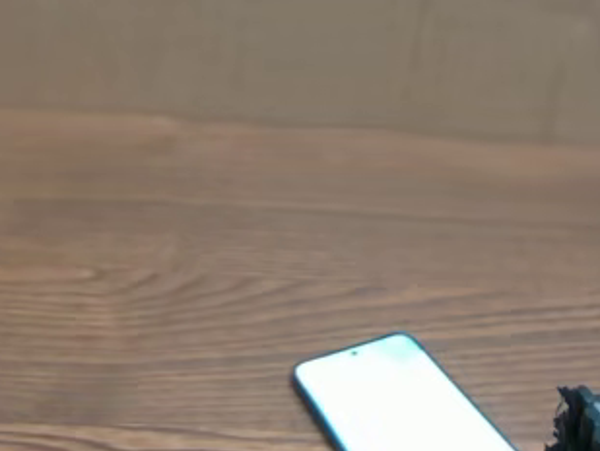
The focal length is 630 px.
### Check whether the phone at [418, 440] lies at a greater depth than point [101, 173]. Write 1 for yes and 0 for no.
0

### Not the pixel distance, the real one: how far is point [101, 173] from point [474, 440]? Use millimetres. Tell me briefly.
Around 342 mm.

### Find the depth of point [533, 185]. Use millimetres. Tell me briefly.
Point [533, 185] sits about 555 mm away.

### Is point [129, 123] out past 1000 mm from the camera? Write 1 for yes and 0 for no.
0

### How far away from the viewer does point [166, 212] sit? Use millimetres. Tell me briefly.
I'd estimate 460 mm.

